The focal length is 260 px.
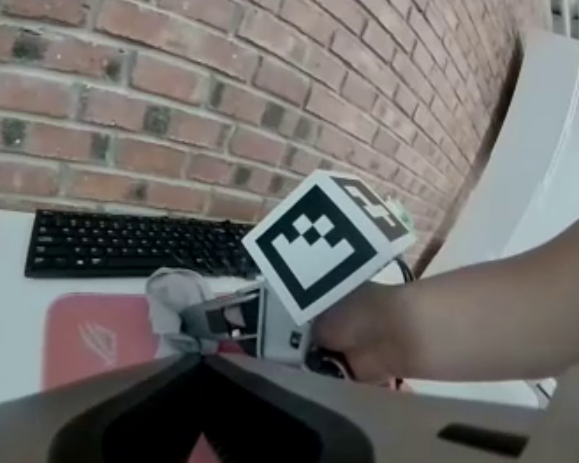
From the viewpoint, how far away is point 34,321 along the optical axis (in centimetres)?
15.0

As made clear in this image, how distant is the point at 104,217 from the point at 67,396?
0.319 metres

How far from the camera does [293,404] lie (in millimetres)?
70

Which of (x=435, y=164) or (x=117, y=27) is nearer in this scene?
(x=117, y=27)

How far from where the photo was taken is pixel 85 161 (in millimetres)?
284

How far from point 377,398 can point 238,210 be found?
1.494 feet

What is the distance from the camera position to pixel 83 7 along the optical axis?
190mm

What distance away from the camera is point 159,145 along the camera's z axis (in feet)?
1.128

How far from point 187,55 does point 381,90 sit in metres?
0.445

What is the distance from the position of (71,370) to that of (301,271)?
0.615ft

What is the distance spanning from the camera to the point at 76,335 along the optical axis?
0.168m

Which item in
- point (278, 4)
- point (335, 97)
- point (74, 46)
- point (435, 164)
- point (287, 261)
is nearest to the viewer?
point (287, 261)

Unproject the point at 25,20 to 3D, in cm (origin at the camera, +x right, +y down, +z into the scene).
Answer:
(-27.6, -25.4, 15.1)

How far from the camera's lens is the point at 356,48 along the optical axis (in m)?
0.477

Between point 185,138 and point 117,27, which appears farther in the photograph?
point 185,138

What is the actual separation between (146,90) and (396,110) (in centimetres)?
58.9

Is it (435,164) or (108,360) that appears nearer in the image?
(108,360)

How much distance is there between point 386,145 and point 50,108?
2.363ft

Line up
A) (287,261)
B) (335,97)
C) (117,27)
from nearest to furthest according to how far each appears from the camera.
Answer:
(287,261) < (117,27) < (335,97)

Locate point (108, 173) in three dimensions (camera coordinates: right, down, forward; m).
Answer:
(-0.254, -0.086, 0.313)

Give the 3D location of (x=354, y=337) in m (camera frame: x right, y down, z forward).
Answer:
(0.041, 0.062, 0.159)

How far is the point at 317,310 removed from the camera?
14.2cm

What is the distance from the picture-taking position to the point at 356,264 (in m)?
0.139
